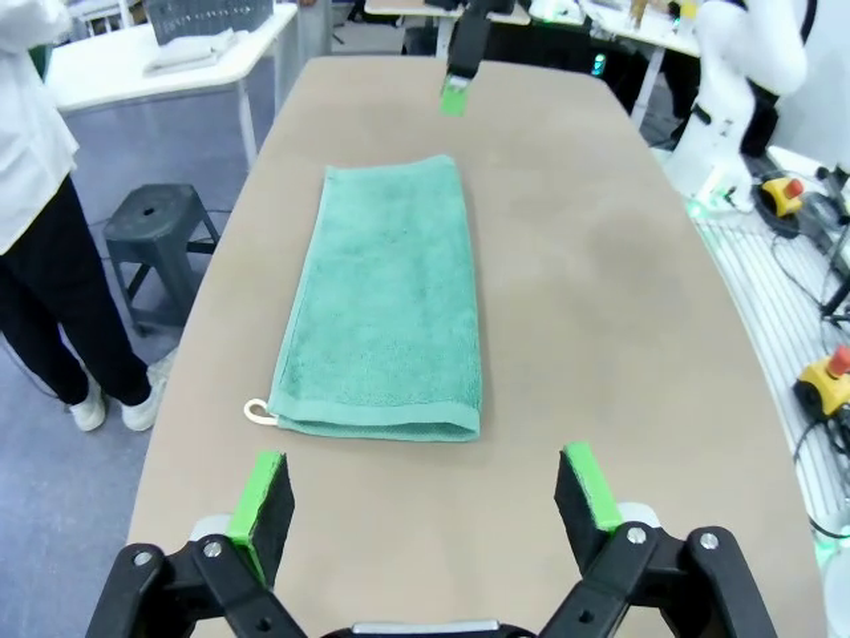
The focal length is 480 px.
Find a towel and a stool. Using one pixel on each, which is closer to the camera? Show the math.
Towel: at (387, 313), depth ~ 44.9 cm
Stool: at (161, 226), depth ~ 120.2 cm
Compare the depths: 44.9 < 120.2
Closer to the camera: towel
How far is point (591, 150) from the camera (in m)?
0.668
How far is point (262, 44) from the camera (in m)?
0.927
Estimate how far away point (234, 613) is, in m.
0.072
